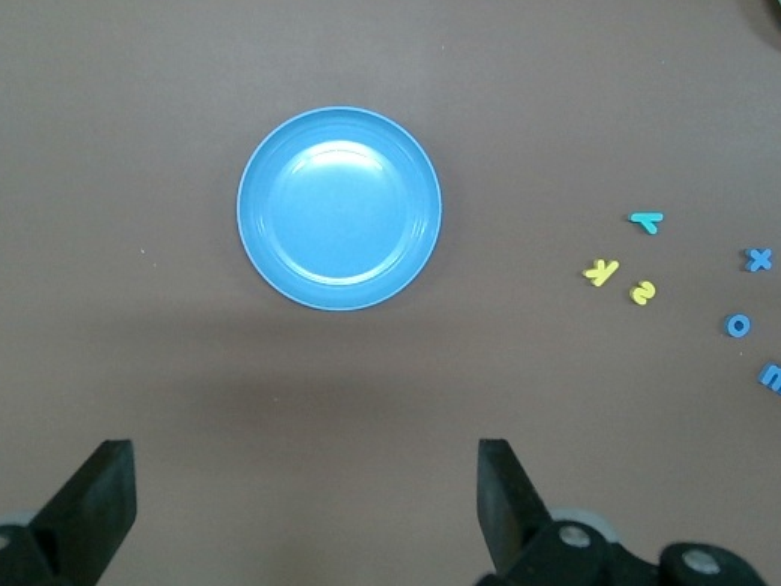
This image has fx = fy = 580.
**aligned with the blue plate at 338,197 within 3 centimetres? True or false?**
False.

**How far forward along the gripper's axis does the blue plate at 338,197 sit relative to the gripper's fingertips? No need to be exact. Spell it out.**
Forty-two centimetres.

